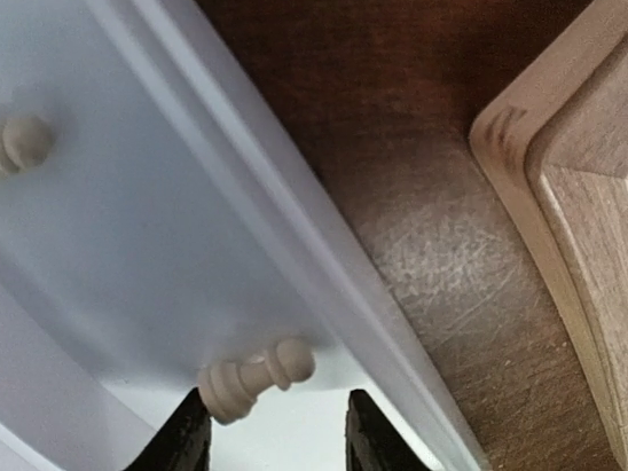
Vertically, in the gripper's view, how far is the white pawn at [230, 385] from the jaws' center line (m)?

up: 0.009 metres

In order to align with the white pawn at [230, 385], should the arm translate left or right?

left

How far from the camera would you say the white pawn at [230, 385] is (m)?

0.089 metres

